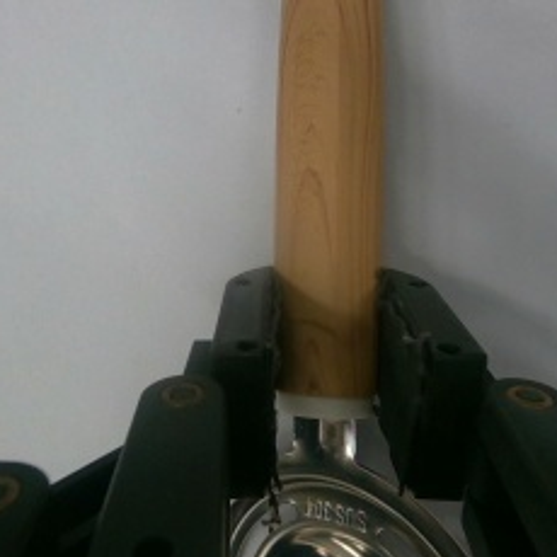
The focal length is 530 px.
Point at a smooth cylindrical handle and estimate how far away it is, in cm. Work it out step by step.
Position in the image: (328, 100)
Edges: (276, 202), (380, 204)
Apparent size = √((380 − 276)² + (204 − 202)²) = 104 px
Real size ≈ 1.8 cm
Depth = focal length × real size / apparent size = 530 × 1.8 / 104 = 9.2 cm
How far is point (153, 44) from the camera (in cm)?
13.1
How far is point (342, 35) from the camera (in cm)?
9.0
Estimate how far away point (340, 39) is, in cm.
9.0
